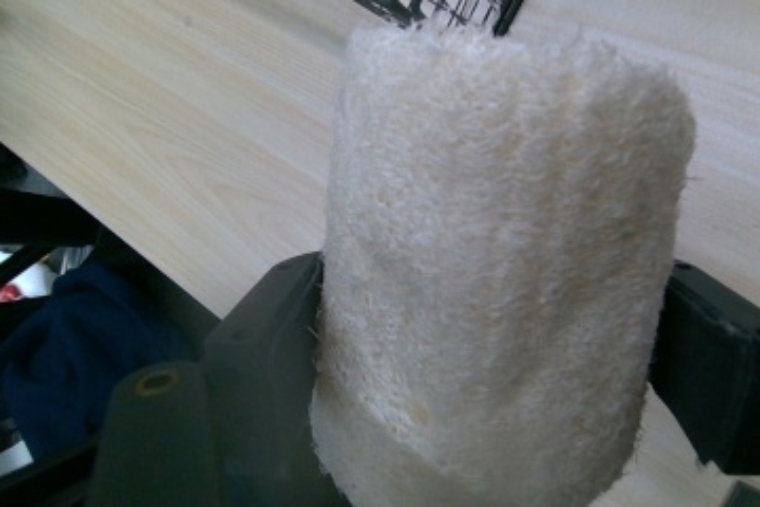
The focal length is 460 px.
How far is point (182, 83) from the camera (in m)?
0.275
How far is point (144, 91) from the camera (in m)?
0.289
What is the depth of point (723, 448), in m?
0.071
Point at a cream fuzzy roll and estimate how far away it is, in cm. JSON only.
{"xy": [514, 144], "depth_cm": 5.9}
